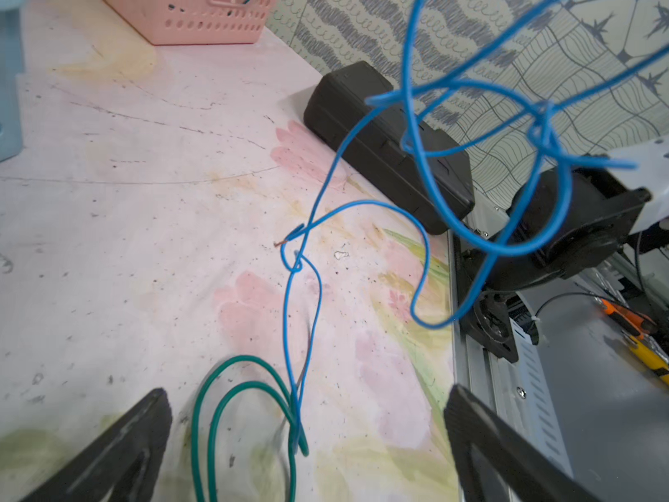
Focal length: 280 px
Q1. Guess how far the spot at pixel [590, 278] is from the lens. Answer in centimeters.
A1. 70

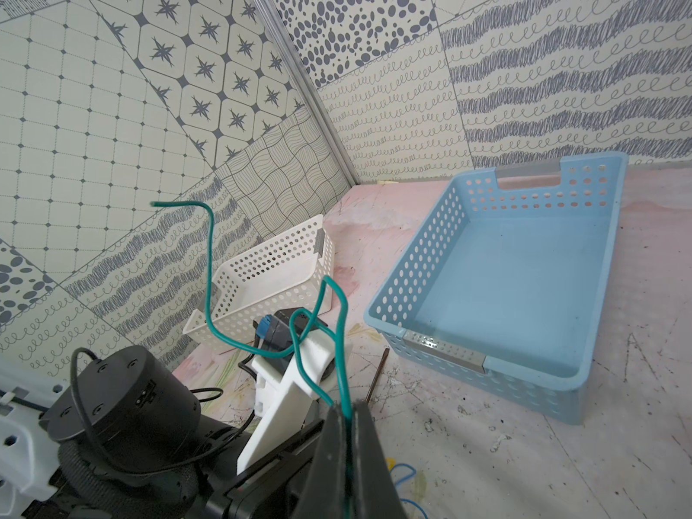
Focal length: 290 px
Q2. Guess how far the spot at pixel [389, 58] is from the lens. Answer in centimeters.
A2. 58

